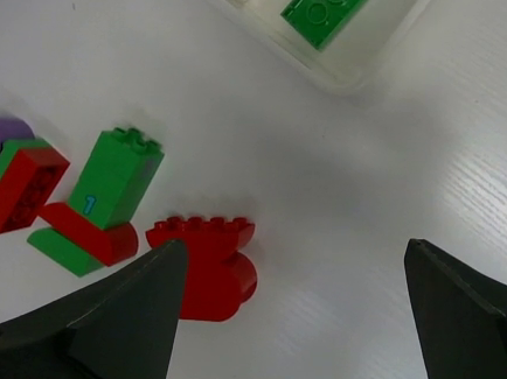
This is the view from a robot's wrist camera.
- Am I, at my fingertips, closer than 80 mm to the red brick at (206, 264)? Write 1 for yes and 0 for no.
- 0
